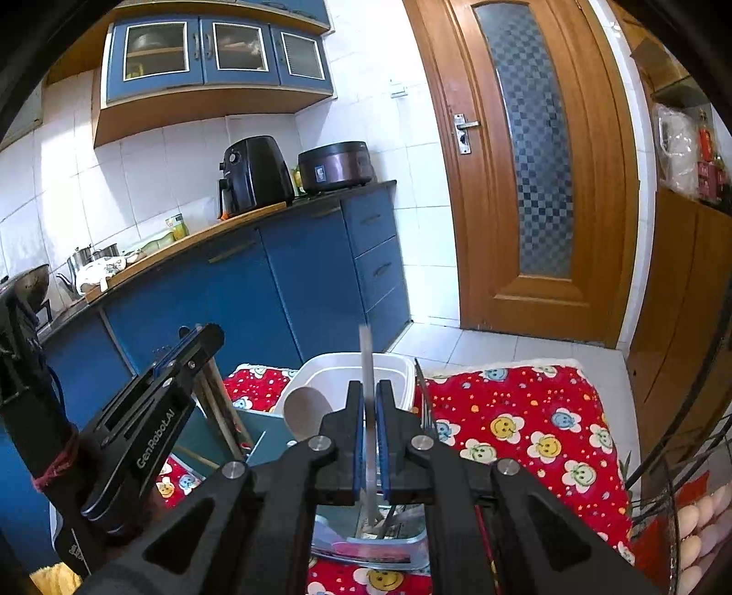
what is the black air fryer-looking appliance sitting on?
it's on the counter above the blue cabinets.
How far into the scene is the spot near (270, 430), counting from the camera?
18.9 cm.
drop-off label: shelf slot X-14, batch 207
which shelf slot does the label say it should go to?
it should go to shelf slot X-14.
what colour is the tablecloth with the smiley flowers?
mostly red
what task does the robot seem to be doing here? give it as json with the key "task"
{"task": "handling utensils at a holder on the table"}
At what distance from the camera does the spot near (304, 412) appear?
14.8 cm.
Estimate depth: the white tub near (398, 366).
30.2 cm.
